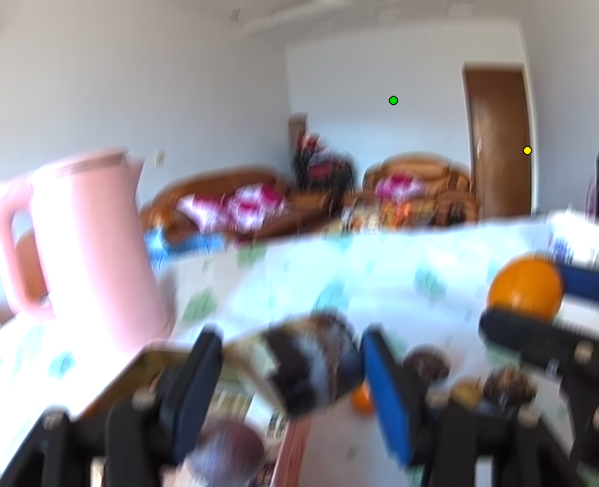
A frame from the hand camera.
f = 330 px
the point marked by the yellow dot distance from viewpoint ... 3.37 m
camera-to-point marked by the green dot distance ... 3.98 m
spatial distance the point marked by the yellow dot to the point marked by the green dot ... 1.97 m
